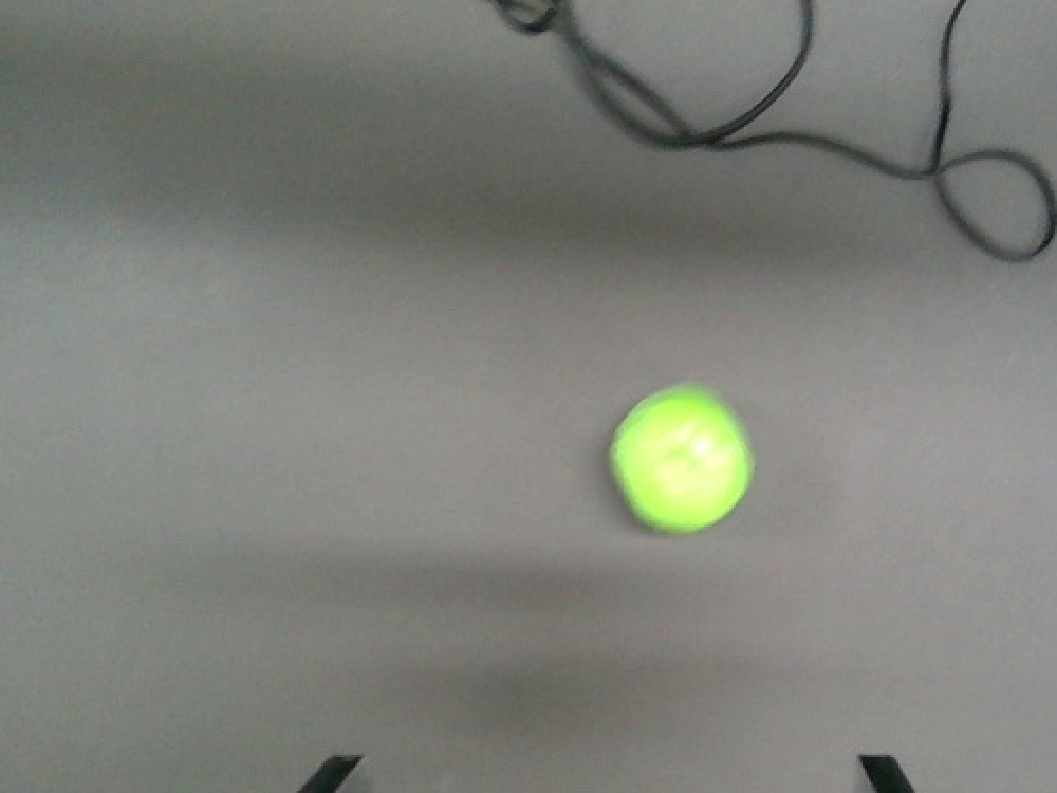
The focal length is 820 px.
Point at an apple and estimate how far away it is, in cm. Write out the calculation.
Pixel: (683, 459)
Edge pixels: (647, 399), (716, 523)
Apparent size = √((716 − 647)² + (523 − 399)²) = 142 px
Actual size ≈ 6.9 cm
Depth = focal length × actual size / apparent size = 820 × 6.9 / 142 = 39.8 cm
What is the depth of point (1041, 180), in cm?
43.8
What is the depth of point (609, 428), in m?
0.454
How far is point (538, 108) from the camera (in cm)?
43.7
